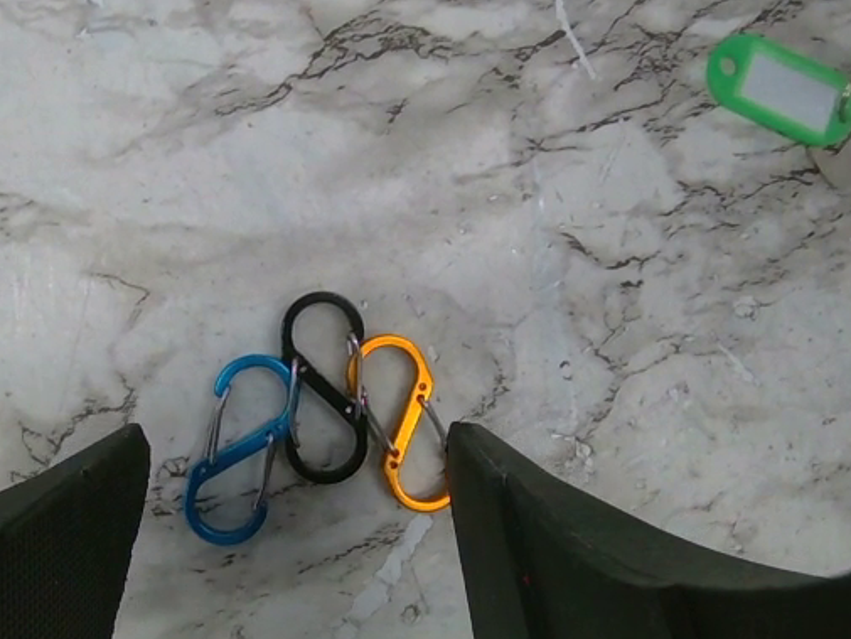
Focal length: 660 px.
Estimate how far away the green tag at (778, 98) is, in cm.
19.2
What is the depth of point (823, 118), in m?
0.195
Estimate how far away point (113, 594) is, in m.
0.122
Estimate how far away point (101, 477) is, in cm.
11.5
